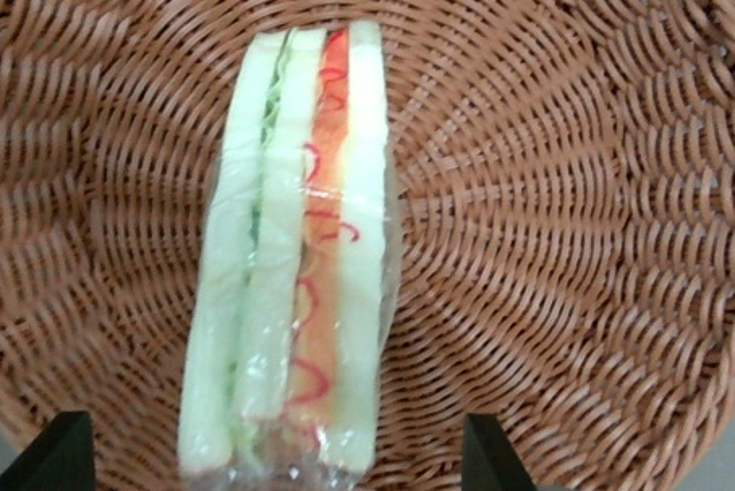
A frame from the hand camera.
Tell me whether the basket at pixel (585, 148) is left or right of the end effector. Hmm, right.
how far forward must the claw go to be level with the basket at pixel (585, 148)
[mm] About 94mm.
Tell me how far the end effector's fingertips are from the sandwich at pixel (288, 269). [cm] About 4.0cm.
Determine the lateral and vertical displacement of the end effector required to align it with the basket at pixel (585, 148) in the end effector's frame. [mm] Go 113mm right and 66mm up.
